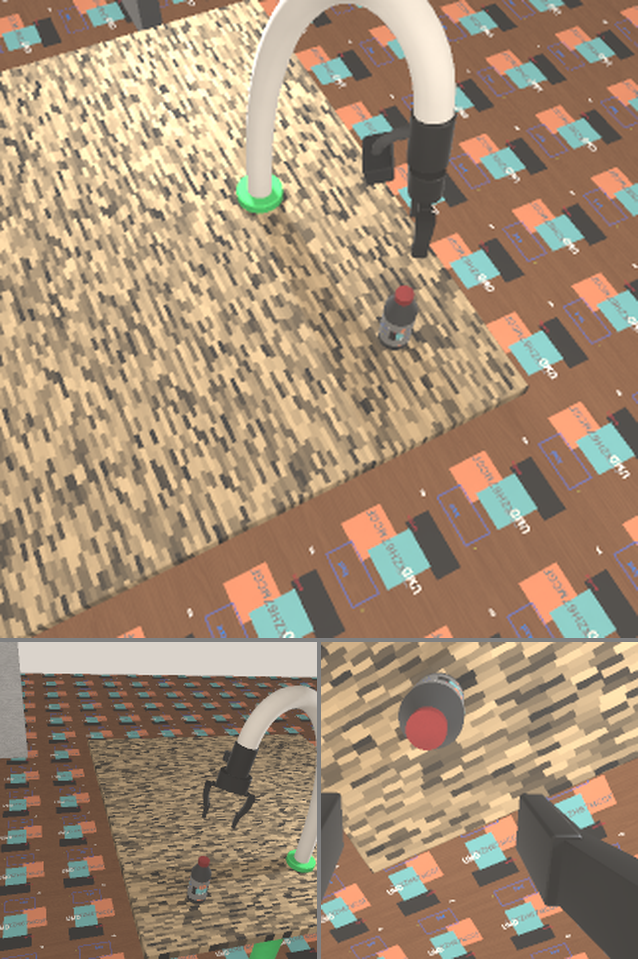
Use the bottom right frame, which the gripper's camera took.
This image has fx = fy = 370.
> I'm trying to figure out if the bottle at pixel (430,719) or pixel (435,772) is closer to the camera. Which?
The bottle at pixel (430,719).
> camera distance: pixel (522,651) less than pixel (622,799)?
Yep.
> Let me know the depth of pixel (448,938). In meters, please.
About 1.643 metres.
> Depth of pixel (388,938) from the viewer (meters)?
About 1.638 metres.
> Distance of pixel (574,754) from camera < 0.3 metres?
Nope.
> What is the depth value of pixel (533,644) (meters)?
About 0.374 metres.
